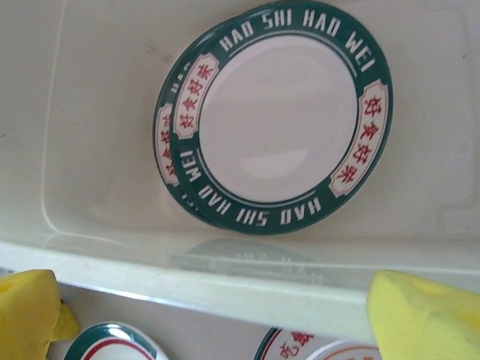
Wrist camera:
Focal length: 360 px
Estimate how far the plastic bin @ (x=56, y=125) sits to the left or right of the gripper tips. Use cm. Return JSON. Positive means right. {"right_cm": -11.9}
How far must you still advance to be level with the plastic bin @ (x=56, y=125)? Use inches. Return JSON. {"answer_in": 7.2}
